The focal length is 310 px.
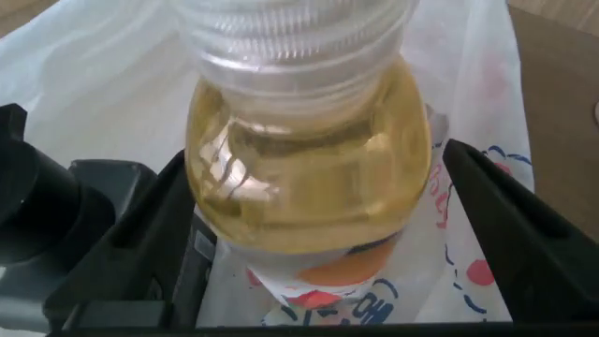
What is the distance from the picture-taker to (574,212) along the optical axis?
19.7 cm

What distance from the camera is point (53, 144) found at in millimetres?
265

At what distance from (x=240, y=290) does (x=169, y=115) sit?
0.581ft

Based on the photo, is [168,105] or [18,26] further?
[18,26]

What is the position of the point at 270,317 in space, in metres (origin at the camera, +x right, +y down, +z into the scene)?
(-0.015, 0.080, 0.163)

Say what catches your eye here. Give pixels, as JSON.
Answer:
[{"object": "white cap", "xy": [295, 36]}]

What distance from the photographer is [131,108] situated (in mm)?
286

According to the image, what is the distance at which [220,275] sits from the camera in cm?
17.6

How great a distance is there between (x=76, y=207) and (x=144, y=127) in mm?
195

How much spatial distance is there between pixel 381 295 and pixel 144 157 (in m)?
0.204

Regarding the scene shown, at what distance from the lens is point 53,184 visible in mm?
82

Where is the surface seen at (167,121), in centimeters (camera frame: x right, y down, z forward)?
(-11.7, -4.2, 27.1)

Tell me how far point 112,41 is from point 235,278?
0.334 meters

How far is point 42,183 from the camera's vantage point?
0.260ft

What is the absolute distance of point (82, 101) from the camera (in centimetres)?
29.6

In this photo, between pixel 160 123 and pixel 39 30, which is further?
pixel 39 30

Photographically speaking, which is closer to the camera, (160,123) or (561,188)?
(561,188)

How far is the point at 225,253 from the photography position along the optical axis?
0.186 meters
